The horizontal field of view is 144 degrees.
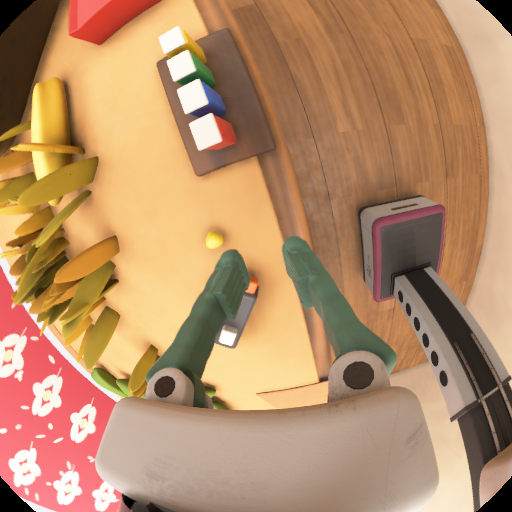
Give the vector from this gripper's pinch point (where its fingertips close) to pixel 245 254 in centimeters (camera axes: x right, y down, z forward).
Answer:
(-1.8, -0.6, 8.3)

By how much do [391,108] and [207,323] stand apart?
1.076 m

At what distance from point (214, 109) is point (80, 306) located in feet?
0.903

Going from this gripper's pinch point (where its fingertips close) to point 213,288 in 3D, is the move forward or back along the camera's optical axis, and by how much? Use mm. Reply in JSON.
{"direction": "back", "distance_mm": 29}

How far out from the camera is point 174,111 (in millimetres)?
145

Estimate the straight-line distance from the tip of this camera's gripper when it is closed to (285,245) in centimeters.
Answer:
2.2

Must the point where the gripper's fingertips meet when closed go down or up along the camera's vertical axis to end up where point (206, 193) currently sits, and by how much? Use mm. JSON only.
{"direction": "up", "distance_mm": 66}

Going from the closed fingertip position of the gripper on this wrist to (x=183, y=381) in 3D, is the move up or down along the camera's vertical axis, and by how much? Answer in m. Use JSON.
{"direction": "down", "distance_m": 0.039}

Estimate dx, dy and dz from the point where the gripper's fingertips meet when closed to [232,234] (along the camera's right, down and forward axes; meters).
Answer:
(-0.031, -0.027, 0.073)

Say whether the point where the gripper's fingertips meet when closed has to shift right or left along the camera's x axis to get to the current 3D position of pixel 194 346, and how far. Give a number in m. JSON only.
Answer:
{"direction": "left", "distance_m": 0.033}

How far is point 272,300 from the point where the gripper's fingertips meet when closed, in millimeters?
121

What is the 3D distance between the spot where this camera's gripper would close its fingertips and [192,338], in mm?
72

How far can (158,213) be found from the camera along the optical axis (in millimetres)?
207

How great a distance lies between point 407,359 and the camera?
1407mm

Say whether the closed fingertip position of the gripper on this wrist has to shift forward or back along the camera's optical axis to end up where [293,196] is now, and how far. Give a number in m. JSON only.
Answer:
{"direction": "forward", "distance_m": 0.056}

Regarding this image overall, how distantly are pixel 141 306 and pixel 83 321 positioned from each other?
0.716 ft

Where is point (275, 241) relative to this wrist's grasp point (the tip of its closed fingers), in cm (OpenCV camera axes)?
(1.4, -1.9, 7.2)

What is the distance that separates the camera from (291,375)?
0.332 m

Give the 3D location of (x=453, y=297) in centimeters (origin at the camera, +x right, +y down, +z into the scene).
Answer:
(73.8, 15.5, 49.3)

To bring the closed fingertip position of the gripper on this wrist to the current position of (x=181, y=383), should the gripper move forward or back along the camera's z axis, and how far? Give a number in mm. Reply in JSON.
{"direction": "back", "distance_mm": 78}
